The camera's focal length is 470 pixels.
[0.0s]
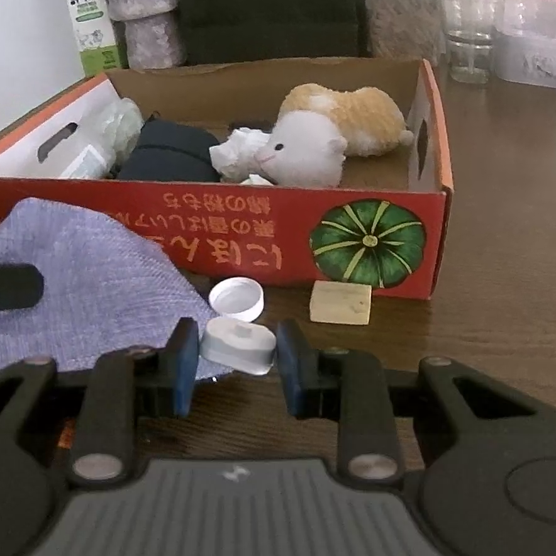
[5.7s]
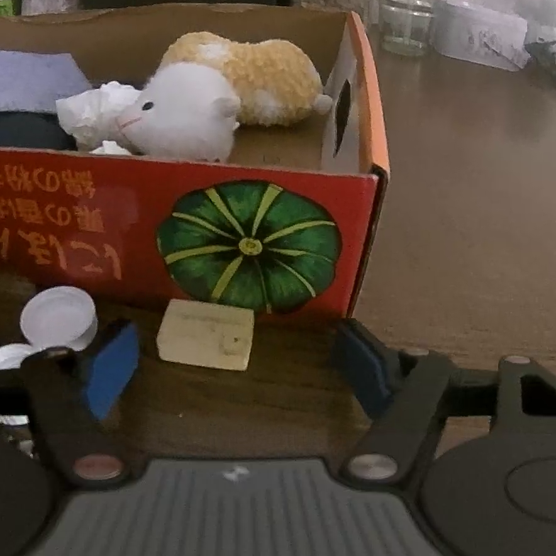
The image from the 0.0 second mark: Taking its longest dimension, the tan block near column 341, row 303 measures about 33 millimetres.
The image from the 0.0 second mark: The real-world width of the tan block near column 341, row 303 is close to 23 millimetres.
